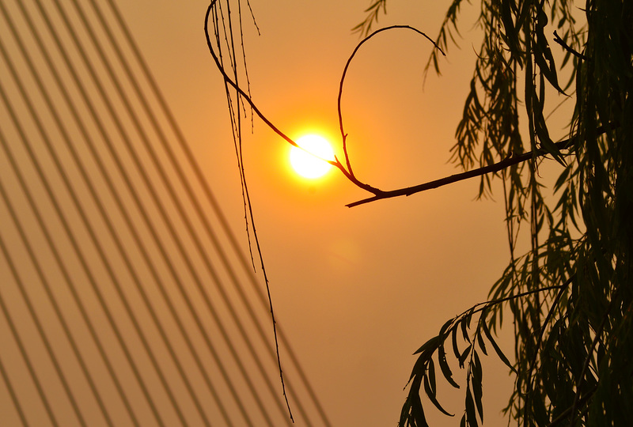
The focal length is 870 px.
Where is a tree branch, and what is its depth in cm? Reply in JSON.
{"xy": [463, 175], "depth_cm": 139.7}
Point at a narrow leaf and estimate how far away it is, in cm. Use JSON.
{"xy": [497, 347], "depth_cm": 167.3}
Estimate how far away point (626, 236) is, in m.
1.356
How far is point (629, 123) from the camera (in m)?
1.320
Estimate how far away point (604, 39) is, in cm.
127.1
